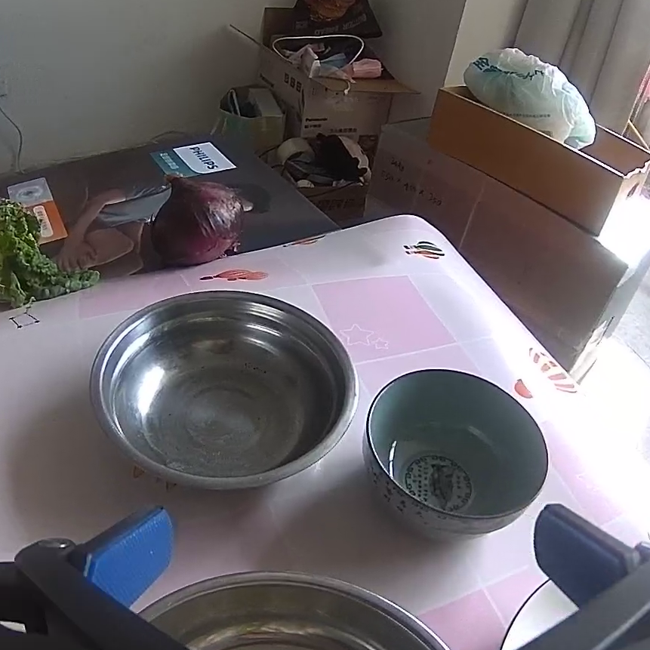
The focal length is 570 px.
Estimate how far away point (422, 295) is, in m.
0.523
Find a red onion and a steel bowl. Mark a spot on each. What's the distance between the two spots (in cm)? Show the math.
Red onion: at (198, 223), depth ≈ 52.9 cm
Steel bowl: at (216, 389), depth ≈ 38.9 cm
Offset across the image ≈ 17.1 cm
Depth offset = 52.9 - 38.9 = 14.0 cm
Straight-line distance = sqrt(offset across the image^2 + depth offset^2) = sqrt(17.1^2 + 14.0^2) = 22.1 cm
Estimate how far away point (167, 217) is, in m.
0.535
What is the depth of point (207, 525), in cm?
32.5
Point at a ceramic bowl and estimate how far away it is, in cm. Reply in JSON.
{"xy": [454, 454], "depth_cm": 38.3}
